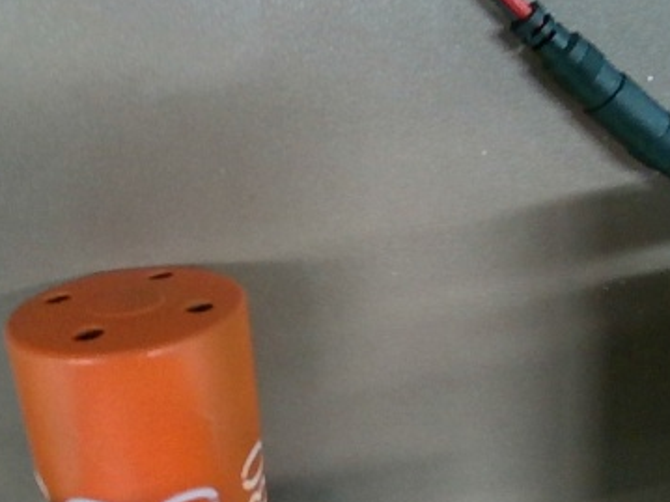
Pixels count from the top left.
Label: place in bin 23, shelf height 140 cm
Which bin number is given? The label gives bin 23.
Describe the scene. An orange cylinder with pale printed markings stands at the lower left on a plain grey-brown surface. A dark cable connector with a bit of red wire enters from the upper right. Soft shadows fall across the surface.
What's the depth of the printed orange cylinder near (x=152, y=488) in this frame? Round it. roughly 12 cm
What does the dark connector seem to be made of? Black plastic or rubber
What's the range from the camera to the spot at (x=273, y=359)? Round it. roughly 17 cm
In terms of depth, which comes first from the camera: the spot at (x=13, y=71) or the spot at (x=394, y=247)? the spot at (x=13, y=71)
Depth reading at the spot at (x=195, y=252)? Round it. roughly 15 cm
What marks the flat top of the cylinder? It has four small dark holes spaced around a faint circle.
